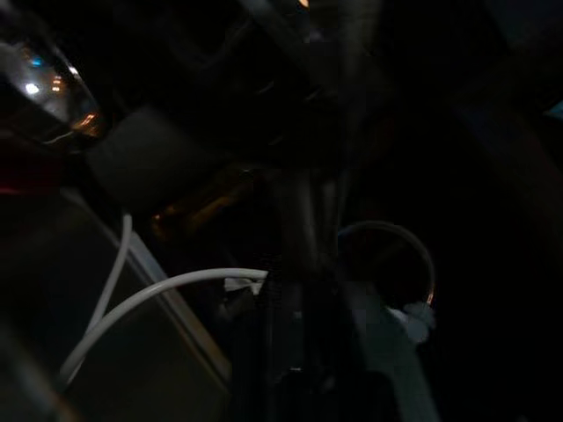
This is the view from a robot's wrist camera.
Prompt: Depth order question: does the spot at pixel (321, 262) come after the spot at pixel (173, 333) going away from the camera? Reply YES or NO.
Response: NO

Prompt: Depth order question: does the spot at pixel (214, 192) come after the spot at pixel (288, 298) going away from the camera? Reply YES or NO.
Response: YES

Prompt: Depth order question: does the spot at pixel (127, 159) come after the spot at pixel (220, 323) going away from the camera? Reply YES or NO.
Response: NO

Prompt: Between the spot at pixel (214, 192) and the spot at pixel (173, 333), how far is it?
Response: 190 mm

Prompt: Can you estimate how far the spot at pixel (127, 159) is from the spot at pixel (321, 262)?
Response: 389 mm

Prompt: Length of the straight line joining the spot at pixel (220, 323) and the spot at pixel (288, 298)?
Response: 458 mm

